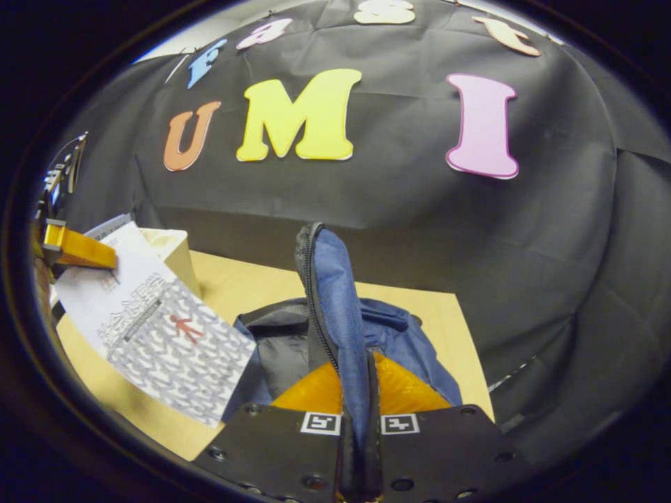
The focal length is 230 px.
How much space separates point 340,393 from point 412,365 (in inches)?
10.68

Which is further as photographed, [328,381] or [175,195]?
[175,195]

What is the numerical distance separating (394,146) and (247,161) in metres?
0.40

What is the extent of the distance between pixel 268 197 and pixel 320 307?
54.0cm

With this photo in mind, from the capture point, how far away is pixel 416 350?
32.5cm

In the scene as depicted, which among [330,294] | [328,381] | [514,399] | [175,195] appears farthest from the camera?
[175,195]

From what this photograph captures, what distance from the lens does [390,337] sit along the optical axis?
1.192 ft

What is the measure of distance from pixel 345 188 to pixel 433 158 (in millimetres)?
211

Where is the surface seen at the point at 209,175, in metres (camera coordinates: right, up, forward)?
(-0.418, 0.291, 0.638)

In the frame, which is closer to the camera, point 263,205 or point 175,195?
point 263,205

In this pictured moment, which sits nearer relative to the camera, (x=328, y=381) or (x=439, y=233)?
(x=328, y=381)

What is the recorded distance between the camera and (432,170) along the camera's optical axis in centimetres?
42.9

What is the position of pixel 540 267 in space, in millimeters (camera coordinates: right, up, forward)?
(500, -30, 397)

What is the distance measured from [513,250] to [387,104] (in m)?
0.48

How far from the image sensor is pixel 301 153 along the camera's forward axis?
52.4cm

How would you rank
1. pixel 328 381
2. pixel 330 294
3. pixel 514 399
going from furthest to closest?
1. pixel 514 399
2. pixel 330 294
3. pixel 328 381

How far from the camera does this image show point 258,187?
23.40 inches

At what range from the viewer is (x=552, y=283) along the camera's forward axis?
38.5 cm

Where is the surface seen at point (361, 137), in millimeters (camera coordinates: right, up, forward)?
(51, 298, 464)

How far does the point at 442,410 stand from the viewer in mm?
59

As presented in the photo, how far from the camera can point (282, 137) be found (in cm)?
52.6

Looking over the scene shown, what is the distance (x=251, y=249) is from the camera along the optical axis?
68.0 centimetres

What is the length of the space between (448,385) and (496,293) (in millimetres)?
347
